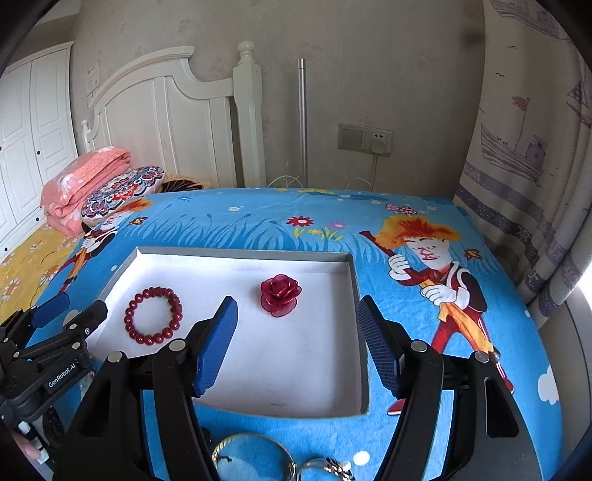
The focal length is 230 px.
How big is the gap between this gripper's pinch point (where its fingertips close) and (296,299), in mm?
99

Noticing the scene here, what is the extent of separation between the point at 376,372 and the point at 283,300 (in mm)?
112

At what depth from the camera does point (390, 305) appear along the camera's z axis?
0.760ft

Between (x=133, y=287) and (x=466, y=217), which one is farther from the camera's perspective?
(x=466, y=217)

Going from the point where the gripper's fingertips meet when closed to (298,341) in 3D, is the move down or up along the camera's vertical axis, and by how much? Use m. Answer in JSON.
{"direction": "down", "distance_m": 0.054}

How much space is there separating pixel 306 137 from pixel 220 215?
0.404 m

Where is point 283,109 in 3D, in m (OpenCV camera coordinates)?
(-0.049, -0.462, 0.685)

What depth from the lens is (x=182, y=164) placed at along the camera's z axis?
886mm

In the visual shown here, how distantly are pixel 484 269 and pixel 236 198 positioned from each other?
0.467 meters

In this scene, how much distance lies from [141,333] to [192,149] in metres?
0.854

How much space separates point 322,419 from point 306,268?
16.6cm

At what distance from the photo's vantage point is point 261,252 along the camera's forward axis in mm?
261

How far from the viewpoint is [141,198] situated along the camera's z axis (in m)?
0.477

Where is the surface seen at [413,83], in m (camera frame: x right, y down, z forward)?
(0.355, -0.491, 0.502)

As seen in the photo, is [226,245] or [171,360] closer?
[171,360]

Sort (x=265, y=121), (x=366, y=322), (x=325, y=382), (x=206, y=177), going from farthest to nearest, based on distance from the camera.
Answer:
(x=206, y=177)
(x=265, y=121)
(x=325, y=382)
(x=366, y=322)

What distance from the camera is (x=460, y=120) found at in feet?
1.660

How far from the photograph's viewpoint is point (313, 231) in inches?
13.74

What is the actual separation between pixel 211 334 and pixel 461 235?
0.424m

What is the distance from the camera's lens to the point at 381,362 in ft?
0.251

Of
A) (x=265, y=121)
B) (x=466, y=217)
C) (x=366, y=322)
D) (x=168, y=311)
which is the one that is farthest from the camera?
(x=265, y=121)

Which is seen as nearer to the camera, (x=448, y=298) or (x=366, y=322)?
(x=366, y=322)

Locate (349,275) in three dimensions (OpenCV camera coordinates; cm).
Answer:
(5.7, 3.4, 24.5)

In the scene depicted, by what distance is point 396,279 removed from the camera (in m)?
0.263

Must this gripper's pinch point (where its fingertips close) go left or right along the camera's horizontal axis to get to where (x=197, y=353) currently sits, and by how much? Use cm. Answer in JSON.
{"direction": "left", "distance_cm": 3.7}

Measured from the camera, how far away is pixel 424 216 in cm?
38.8

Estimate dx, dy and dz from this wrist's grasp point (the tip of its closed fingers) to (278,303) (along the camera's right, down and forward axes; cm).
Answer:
(-2.0, 2.1, 8.9)
